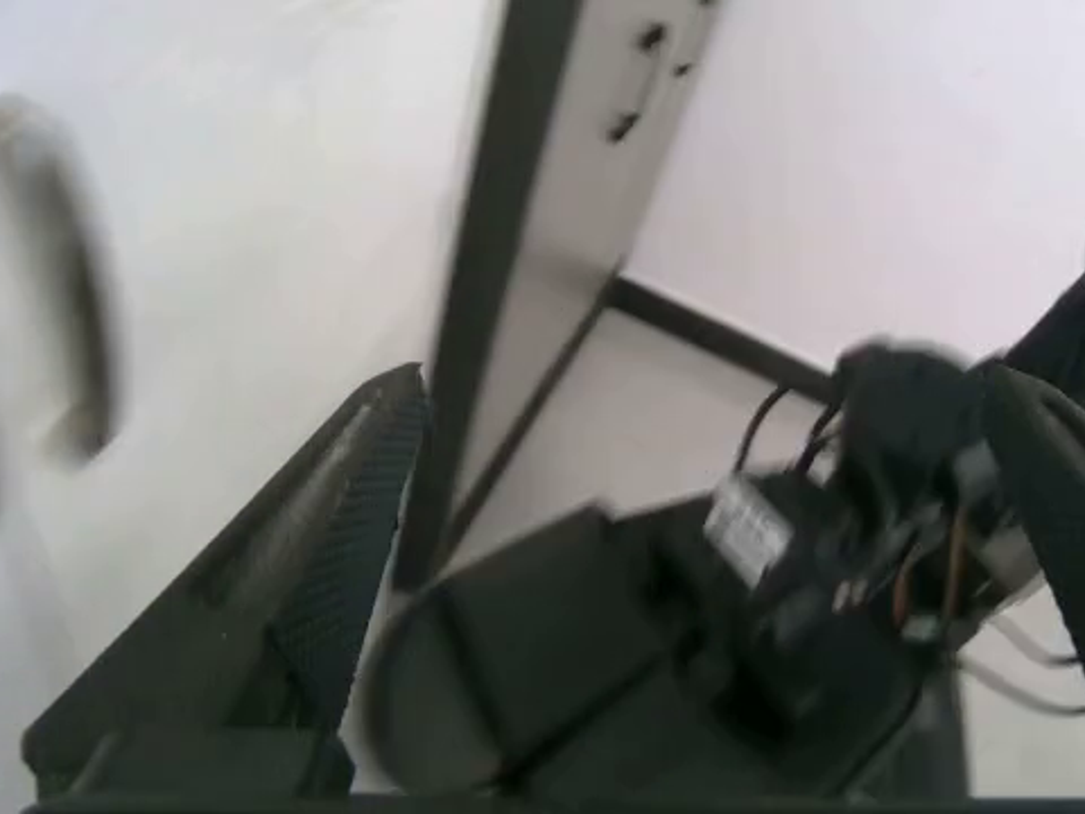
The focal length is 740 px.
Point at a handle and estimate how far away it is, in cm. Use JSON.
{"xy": [10, 127], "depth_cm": 15.2}
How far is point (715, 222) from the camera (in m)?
1.167
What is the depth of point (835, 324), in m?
1.214
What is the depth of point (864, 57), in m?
0.982
